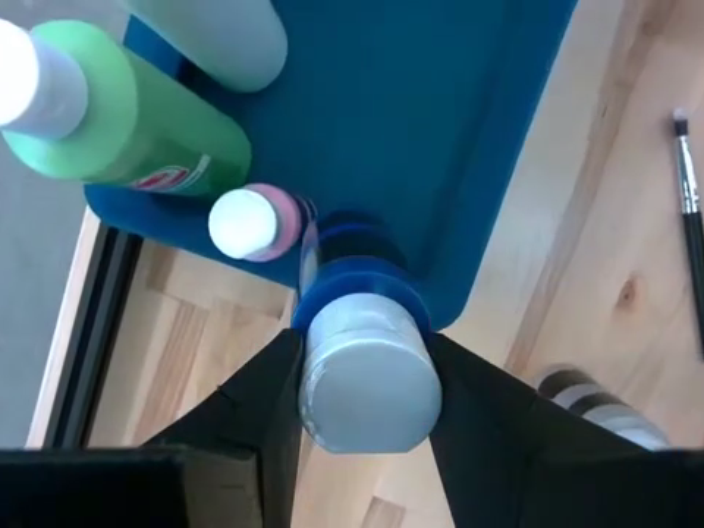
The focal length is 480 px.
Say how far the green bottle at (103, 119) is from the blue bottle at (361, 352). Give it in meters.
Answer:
approx 0.112 m
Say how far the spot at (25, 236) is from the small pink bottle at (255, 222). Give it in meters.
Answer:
approx 1.261 m
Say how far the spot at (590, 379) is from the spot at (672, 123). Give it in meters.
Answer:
approx 0.142 m
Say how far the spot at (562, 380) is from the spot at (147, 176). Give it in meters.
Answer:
approx 0.225 m
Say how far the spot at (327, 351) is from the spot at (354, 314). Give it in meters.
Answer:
approx 0.013 m
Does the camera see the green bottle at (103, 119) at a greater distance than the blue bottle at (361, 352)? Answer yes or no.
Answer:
yes
